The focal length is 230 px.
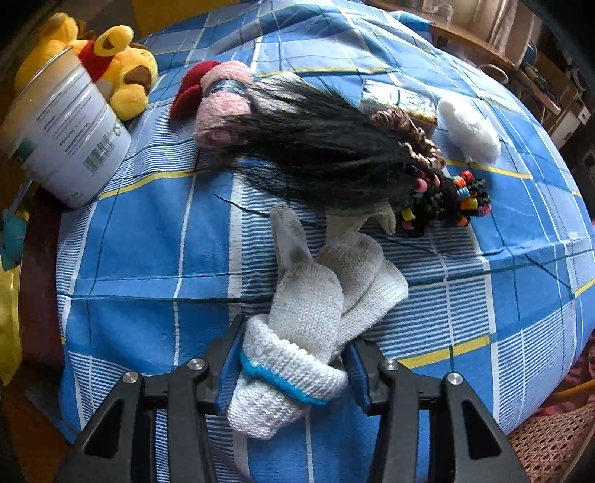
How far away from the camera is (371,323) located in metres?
0.09

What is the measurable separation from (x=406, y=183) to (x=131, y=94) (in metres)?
0.31

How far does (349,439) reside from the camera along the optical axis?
0.10m

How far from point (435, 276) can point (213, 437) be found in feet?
0.55

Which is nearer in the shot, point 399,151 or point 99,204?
point 399,151

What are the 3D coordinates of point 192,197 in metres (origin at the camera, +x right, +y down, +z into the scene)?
(-0.077, -0.047, 0.160)

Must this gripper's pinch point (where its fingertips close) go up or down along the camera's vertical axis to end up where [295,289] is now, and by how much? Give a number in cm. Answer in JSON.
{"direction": "up", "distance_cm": 2.5}

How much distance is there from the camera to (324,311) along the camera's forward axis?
3.21 inches

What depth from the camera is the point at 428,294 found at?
121 millimetres

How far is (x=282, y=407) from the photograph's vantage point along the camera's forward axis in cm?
6.9

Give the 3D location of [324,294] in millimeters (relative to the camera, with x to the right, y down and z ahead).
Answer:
(12, 13, 84)

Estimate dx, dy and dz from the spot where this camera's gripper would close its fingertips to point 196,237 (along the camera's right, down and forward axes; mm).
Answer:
(-68, -51, 19)

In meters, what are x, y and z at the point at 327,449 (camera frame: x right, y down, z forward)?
(0.020, 0.108, 0.095)

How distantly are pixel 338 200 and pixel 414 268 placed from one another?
0.08 meters

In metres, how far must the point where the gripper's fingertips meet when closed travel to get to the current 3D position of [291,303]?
0.05

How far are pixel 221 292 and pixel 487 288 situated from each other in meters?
0.18

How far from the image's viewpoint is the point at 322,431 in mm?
100

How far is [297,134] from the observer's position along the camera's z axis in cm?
8.1

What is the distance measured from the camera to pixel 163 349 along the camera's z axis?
12.0cm

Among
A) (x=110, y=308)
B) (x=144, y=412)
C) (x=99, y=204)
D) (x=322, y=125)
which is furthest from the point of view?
(x=99, y=204)

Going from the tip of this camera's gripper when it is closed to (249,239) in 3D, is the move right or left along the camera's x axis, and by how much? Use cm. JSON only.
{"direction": "left", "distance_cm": 2.8}

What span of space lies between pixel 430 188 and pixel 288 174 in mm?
82

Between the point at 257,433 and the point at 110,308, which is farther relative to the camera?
the point at 110,308

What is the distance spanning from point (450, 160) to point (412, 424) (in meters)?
0.21

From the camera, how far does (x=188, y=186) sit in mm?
164

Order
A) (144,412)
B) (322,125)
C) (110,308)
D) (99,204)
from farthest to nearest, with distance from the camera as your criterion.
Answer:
(99,204), (110,308), (322,125), (144,412)
